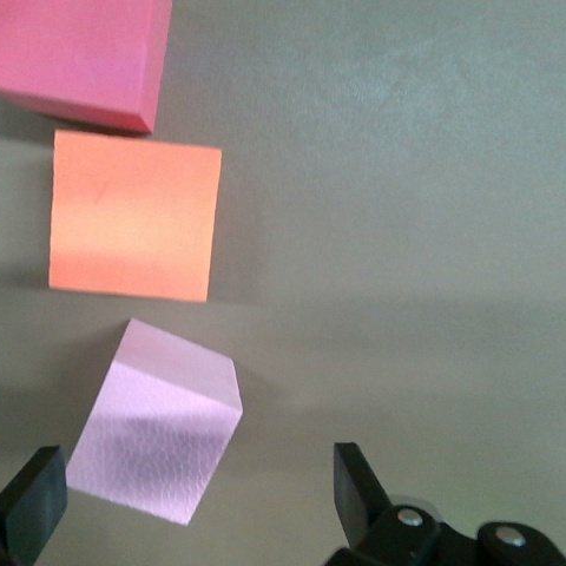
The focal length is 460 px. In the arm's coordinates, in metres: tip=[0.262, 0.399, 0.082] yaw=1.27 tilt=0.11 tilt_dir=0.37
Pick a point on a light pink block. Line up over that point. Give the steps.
Light pink block: pixel (155, 422)
Going straight down, the gripper lands at: (200, 415)
Gap right in the image ≈ -0.019 m
Gap up in the image ≈ -0.002 m
Image right, in the arm's axes = (cos(yaw), sin(yaw)) = (cos(1.27), sin(1.27)) = (0.296, 0.955)
Image up, in the arm's axes = (-sin(yaw), cos(yaw)) = (-0.955, 0.296)
Move = gap right × image right + gap up × image up = -0.019 × (0.296, 0.955) + (-0.002) × (-0.955, 0.296) = (-0.004, -0.019) m
Goal = tip + move = (0.262, 0.399) + (-0.004, -0.019) = (0.258, 0.380) m
Distance to move = √((-0.004)² + (-0.019)²) = 0.019 m
Already lined up (within 0.02 m)? 0.019 < 0.02, so yes
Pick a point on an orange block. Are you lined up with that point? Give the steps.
Orange block: pixel (133, 216)
Going straight down, the gripper lands at: (200, 415)
Gap right in the image ≈ -0.024 m
Gap up in the image ≈ 0.083 m
Image right, in the arm's axes = (cos(yaw), sin(yaw)) = (cos(1.27), sin(1.27)) = (0.296, 0.955)
Image up, in the arm's axes = (-sin(yaw), cos(yaw)) = (-0.955, 0.296)
Move = gap right × image right + gap up × image up = -0.024 × (0.296, 0.955) + 0.083 × (-0.955, 0.296) = (-0.086, 0.002) m
Goal = tip + move = (0.262, 0.399) + (-0.086, 0.002) = (0.176, 0.401) m
Distance to move = √((-0.086)² + 0.002²) = 0.086 m
Lined up (within 0.02 m)? 0.086 ≥ 0.02, so no
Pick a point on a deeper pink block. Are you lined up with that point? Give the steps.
Deeper pink block: pixel (72, 60)
Going straight down, the gripper lands at: (200, 415)
Gap right in the image ≈ -0.042 m
Gap up in the image ≈ 0.138 m
Image right, in the arm's axes = (cos(yaw), sin(yaw)) = (cos(1.27), sin(1.27)) = (0.296, 0.955)
Image up, in the arm's axes = (-sin(yaw), cos(yaw)) = (-0.955, 0.296)
Move = gap right × image right + gap up × image up = -0.042 × (0.296, 0.955) + 0.138 × (-0.955, 0.296) = (-0.144, 0.001) m
Goal = tip + move = (0.262, 0.399) + (-0.144, 0.001) = (0.118, 0.400) m
Distance to move = √((-0.144)² + 0.001²) = 0.144 m
Lined up (within 0.02 m)? 0.144 ≥ 0.02, so no
